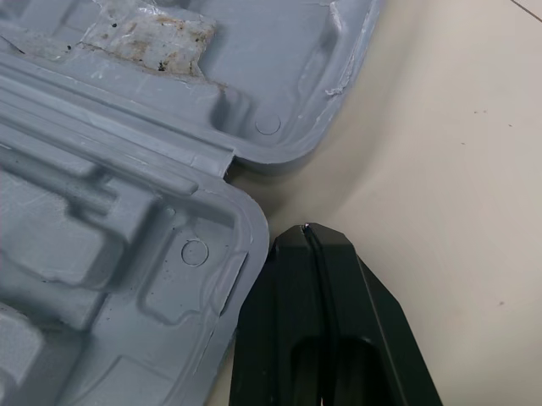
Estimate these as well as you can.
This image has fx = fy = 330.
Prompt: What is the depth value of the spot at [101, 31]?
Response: 12.6 cm

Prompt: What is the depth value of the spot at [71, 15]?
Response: 12.9 cm

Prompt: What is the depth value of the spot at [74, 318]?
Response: 9.2 cm

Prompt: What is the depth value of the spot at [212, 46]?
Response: 12.5 cm

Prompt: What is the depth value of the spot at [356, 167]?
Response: 11.5 cm

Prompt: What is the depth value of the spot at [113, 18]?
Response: 12.7 cm

